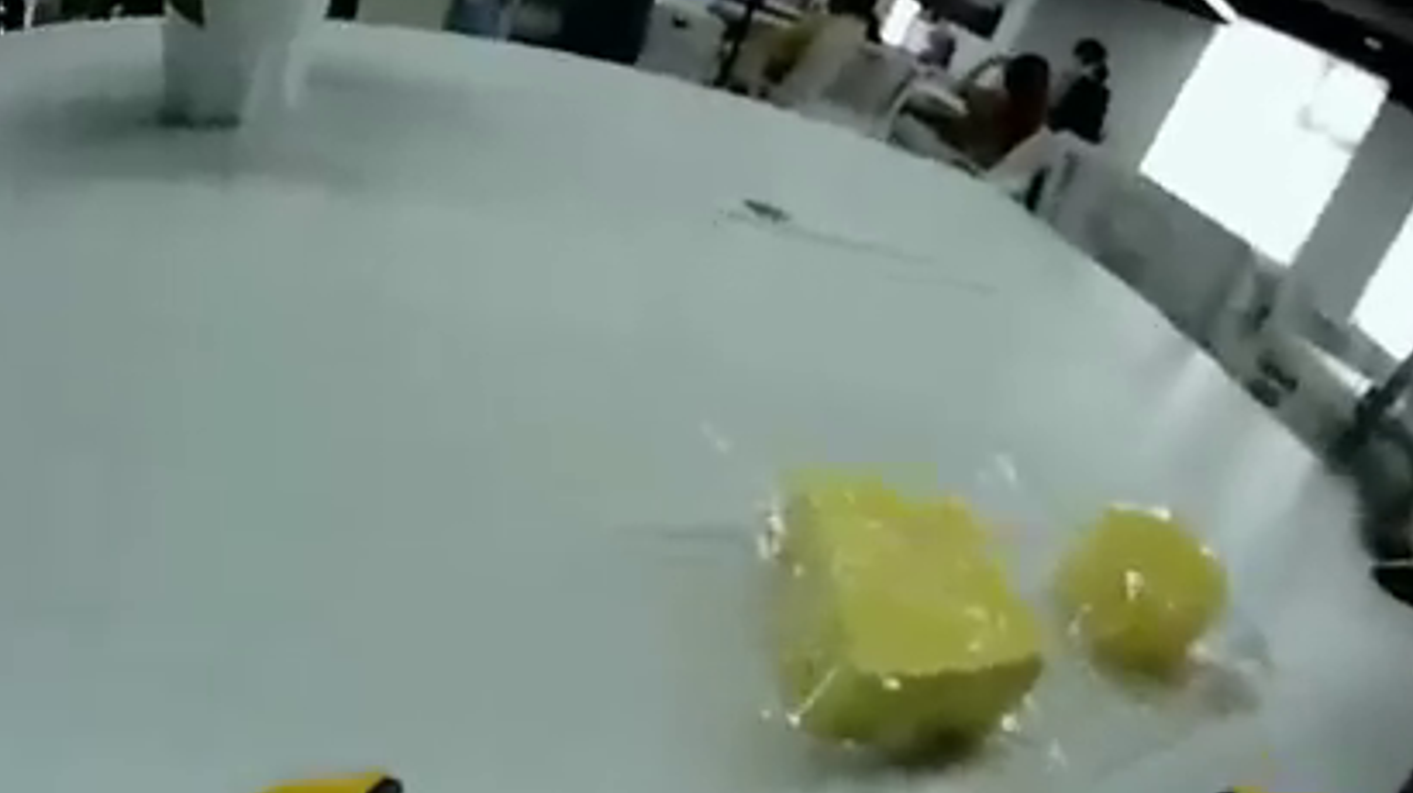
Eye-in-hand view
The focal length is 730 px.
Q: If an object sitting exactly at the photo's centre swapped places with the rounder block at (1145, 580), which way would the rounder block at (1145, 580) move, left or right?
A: Left
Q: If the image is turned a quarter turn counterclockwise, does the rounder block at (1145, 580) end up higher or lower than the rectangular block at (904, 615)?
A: Higher
